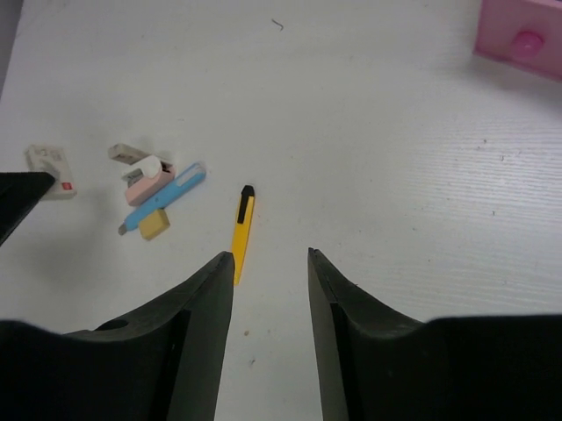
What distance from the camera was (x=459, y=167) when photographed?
11.08 inches

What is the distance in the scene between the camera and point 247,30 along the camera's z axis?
0.388 meters

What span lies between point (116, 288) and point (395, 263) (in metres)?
0.321

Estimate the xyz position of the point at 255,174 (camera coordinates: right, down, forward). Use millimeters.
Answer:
(-27, -40, 357)

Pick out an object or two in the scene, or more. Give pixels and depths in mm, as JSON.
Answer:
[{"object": "yellow pen", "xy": [244, 223], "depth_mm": 346}]

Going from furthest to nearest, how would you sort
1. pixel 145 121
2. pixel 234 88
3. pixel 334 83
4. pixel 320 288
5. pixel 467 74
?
pixel 145 121, pixel 234 88, pixel 334 83, pixel 467 74, pixel 320 288

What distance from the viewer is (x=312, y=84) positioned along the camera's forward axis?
346mm

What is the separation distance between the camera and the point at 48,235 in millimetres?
476

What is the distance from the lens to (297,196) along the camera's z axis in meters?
0.335

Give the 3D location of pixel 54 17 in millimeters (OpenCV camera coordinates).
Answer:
(-365, -313, 548)

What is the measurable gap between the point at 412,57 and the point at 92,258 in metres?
0.426

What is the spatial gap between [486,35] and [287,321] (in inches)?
11.30

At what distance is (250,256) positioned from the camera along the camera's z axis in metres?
0.346

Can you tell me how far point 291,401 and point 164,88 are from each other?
0.376 meters

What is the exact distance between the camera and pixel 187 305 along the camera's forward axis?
0.285 ft

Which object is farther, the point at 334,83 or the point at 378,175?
the point at 334,83

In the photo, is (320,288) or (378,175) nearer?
(320,288)

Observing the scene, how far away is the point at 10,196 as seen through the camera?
0.957 feet
